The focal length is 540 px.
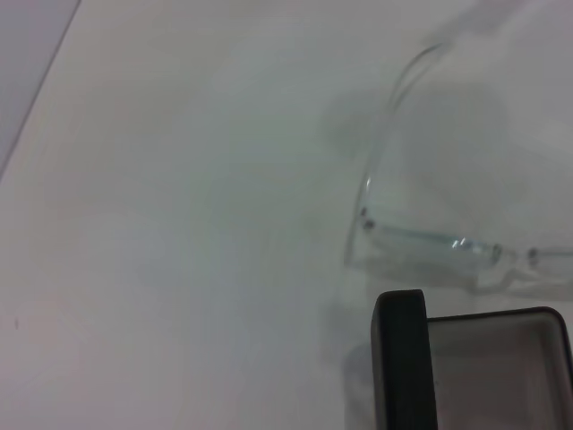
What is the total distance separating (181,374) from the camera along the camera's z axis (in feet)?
1.02

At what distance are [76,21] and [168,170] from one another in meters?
0.18

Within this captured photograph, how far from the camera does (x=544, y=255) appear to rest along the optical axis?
0.29 metres

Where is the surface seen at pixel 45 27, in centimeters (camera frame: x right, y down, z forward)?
(-18.5, -14.9, 43.2)

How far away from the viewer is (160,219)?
357 millimetres

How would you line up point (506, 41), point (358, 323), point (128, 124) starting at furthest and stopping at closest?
point (128, 124) → point (506, 41) → point (358, 323)

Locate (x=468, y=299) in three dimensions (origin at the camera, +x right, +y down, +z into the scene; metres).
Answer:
(0.099, 0.043, 0.288)

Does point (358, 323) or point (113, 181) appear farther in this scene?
point (113, 181)

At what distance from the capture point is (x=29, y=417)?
1.087ft

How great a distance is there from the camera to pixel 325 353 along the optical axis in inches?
11.57

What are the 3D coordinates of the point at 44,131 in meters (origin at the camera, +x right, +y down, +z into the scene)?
(-0.181, -0.066, 0.422)

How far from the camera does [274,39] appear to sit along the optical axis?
39.4 cm

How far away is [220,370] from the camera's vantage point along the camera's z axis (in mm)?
306

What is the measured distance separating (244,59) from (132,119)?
0.308 ft

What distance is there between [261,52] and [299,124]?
73mm

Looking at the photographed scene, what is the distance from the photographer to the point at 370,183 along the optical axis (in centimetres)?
32.5

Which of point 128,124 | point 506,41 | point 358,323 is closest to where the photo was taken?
point 358,323

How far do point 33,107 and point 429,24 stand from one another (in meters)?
0.30

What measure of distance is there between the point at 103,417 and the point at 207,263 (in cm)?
10.5

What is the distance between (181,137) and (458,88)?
0.613 feet

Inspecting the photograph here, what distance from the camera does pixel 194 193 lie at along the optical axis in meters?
0.36

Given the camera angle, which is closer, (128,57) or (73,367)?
(73,367)

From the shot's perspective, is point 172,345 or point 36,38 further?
point 36,38
